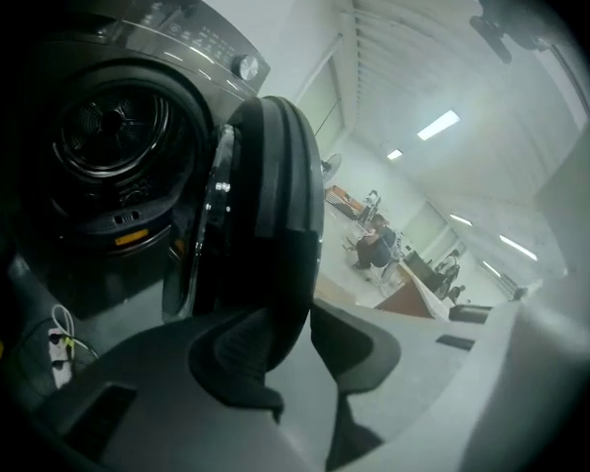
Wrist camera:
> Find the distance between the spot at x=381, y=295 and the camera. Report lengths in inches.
About 87.5 inches.
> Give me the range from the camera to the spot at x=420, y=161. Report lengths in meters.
Depth: 3.231 meters.
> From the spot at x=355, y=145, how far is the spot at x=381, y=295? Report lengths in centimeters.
roughly 519.2 centimeters
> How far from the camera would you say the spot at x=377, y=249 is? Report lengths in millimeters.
Roughly 2115 millimeters.
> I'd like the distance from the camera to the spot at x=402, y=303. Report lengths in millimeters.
920 millimeters.
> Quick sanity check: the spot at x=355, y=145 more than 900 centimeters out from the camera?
No
